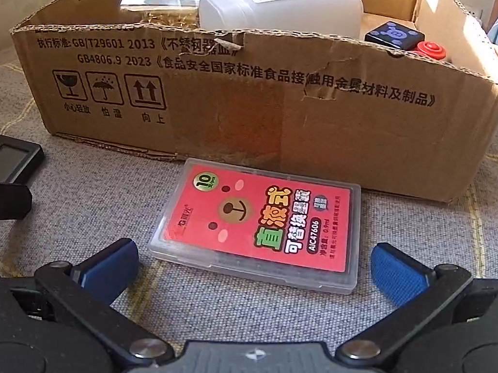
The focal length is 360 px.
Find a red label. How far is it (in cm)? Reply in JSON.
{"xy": [279, 220], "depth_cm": 15.6}
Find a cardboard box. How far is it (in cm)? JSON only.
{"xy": [370, 115], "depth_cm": 14.5}
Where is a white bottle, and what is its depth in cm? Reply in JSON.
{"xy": [319, 4], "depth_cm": 17.4}
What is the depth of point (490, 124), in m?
0.131
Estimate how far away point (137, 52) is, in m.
0.150
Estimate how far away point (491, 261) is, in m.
0.149
